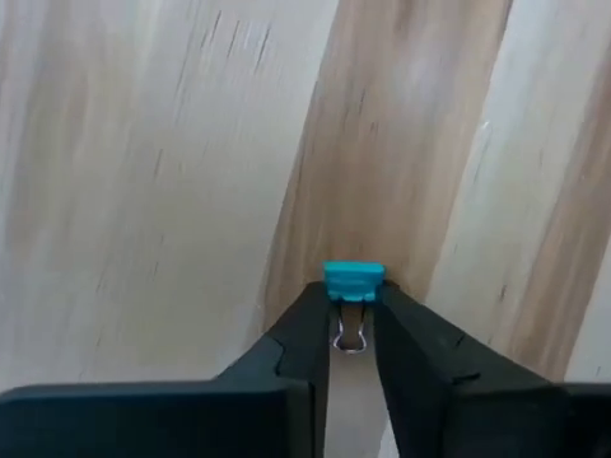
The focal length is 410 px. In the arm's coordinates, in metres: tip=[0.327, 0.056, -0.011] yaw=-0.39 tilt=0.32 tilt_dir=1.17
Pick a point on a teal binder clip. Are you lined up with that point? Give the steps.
Teal binder clip: at (353, 279)
Spot straight below the gripper: (360, 304)
Offset right in the picture ~ -0.002 m
Offset up in the picture ~ 0.008 m
Picture right, in the arm's axes = (cos(yaw), sin(yaw)) = (cos(-0.39), sin(-0.39)) = (0.925, -0.380)
Picture up, in the arm's axes = (-sin(yaw), cos(yaw)) = (0.380, 0.925)
Move = offset right * picture right + offset up * picture up = -0.002 * (0.925, -0.380) + 0.008 * (0.380, 0.925) = (0.001, 0.008) m
Goal = tip + move = (0.327, 0.056) + (0.001, 0.008) = (0.328, 0.064) m
Distance to move = sqrt(0.001**2 + 0.008**2) = 0.008 m
Lined up (within 0.02 m)? 0.008 < 0.02, so yes
